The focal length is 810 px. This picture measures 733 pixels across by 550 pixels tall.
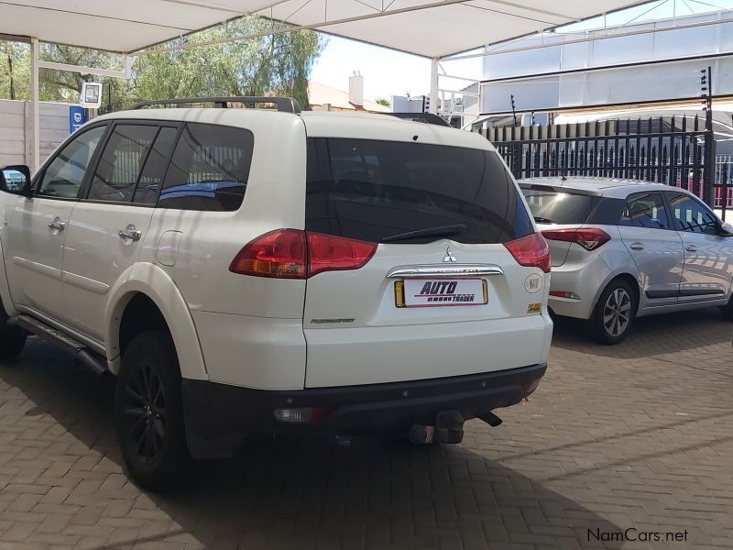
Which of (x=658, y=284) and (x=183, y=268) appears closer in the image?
(x=183, y=268)

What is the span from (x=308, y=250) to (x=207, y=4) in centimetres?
1037

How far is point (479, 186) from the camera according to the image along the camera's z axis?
13.1ft

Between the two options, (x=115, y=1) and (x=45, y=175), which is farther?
(x=115, y=1)

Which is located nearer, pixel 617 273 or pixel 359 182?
pixel 359 182

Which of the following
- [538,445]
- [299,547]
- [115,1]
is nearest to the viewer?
[299,547]

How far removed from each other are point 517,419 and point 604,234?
9.44ft

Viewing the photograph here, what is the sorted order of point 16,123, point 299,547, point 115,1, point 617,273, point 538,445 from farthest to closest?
point 16,123
point 115,1
point 617,273
point 538,445
point 299,547

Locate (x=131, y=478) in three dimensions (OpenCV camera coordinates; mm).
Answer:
(-1220, 1054, 4199)

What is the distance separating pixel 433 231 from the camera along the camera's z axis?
3674 mm

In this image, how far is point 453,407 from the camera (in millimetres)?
3688

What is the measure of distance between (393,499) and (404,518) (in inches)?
9.5

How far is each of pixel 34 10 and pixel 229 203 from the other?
11132mm

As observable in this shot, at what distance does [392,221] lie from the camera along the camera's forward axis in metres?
3.61

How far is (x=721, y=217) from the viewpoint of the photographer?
14.8 metres

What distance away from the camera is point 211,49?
3838cm

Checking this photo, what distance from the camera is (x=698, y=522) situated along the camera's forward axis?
4.04 m

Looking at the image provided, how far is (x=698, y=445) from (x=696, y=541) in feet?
5.07

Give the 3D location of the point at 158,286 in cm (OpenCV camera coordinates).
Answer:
(-97, 5, 378)

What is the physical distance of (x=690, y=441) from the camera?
5309mm

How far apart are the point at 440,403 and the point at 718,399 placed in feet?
12.0

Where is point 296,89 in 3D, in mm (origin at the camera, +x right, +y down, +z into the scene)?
(-3479, -9210, 40156)

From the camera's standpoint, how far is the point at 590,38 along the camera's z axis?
14.6 metres
